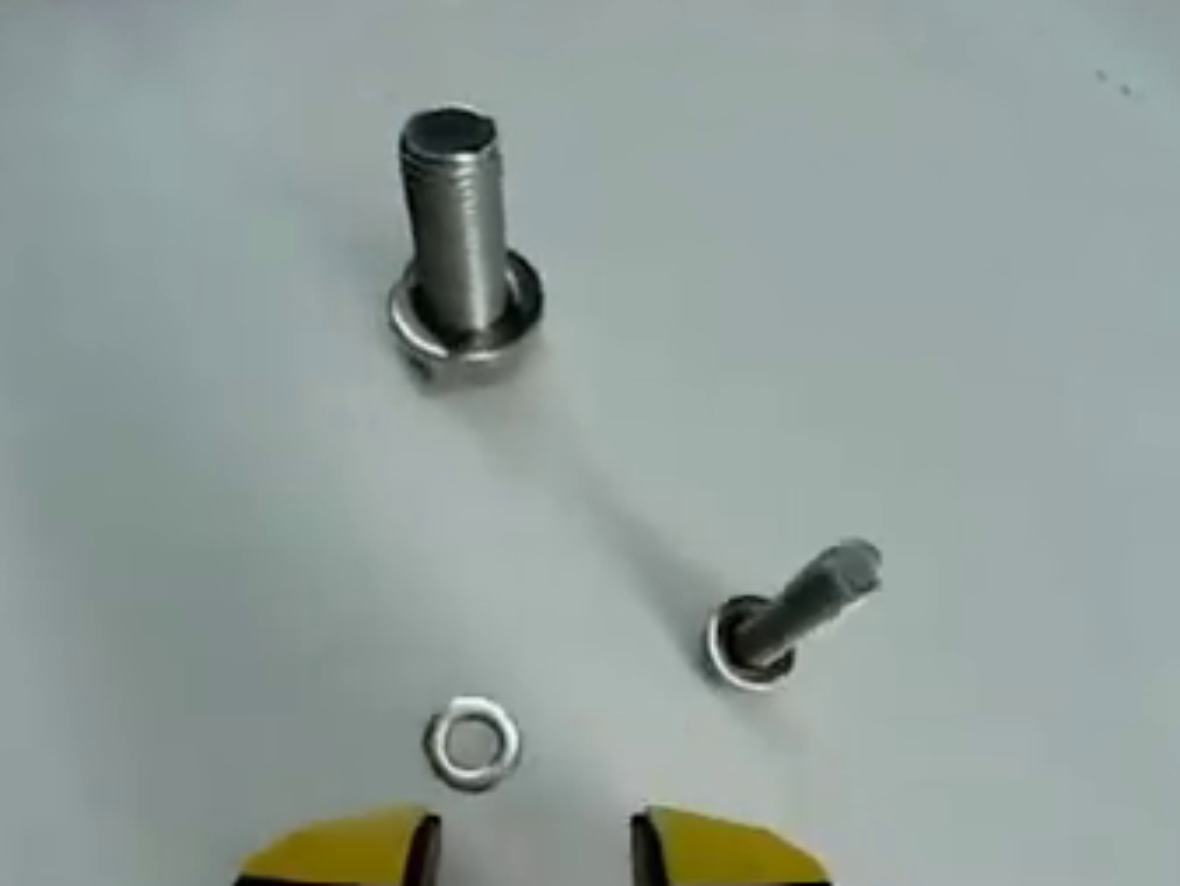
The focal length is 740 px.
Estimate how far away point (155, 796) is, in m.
0.143
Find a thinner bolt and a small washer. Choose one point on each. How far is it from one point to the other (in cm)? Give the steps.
Thinner bolt: at (793, 607), depth ~ 11.6 cm
Small washer: at (470, 744), depth ~ 14.8 cm
Difference in the image plane ~ 6.4 cm
Depth difference = 14.8 - 11.6 = 3.2 cm
Total distance = sqrt(difference in the image plane**2 + depth difference**2) = sqrt(6.4**2 + 3.2**2) = 7.2 cm
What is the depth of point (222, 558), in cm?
16.5
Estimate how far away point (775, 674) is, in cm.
14.0
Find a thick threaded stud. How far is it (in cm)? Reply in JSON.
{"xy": [456, 243], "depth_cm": 14.2}
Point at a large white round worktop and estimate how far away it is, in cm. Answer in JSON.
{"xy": [1080, 176], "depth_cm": 22.6}
